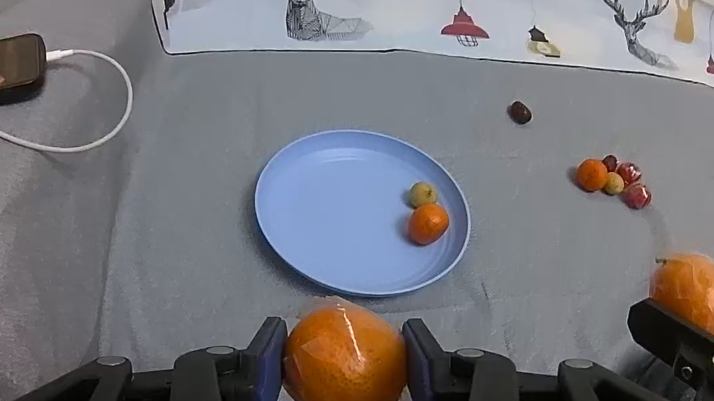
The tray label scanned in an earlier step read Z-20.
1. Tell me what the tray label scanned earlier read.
The tray label read Z-20.
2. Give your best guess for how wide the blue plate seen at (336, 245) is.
19.8 centimetres
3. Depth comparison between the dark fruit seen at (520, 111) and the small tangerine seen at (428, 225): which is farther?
the dark fruit
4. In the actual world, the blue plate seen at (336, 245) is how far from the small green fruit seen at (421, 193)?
9.9 centimetres
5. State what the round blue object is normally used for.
Serving or holding food.
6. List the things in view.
A blue plate, orange, green, red and dark fruit-like items, a white cable attached to a dark device, a printed white sheet, a grey cloth and black grippers are in view.
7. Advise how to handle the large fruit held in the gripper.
Grip gently, avoid squeezing.
